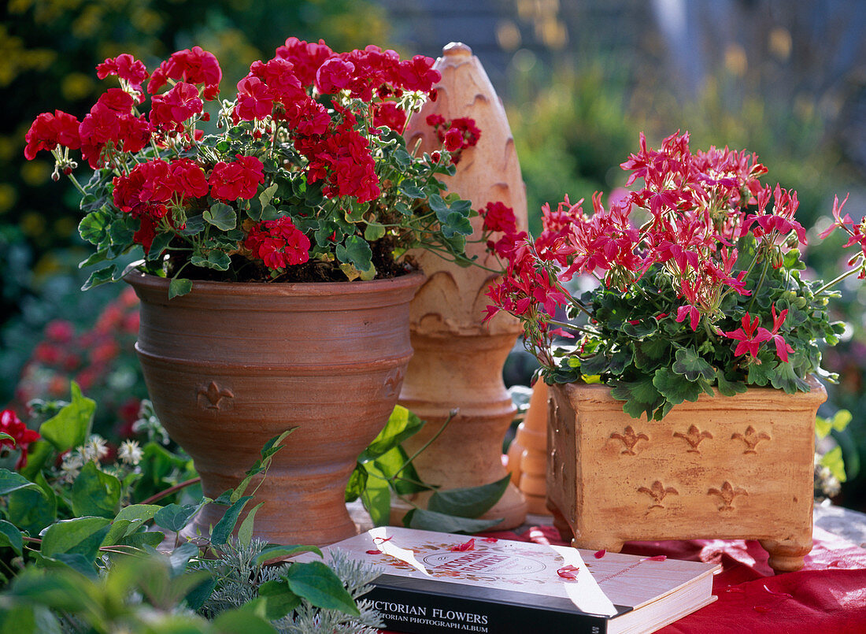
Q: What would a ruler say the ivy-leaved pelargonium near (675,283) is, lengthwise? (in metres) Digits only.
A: 0.36
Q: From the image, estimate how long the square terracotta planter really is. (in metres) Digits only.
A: 0.26
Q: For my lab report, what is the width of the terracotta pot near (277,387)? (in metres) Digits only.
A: 0.28
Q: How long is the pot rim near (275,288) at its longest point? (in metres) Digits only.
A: 0.27
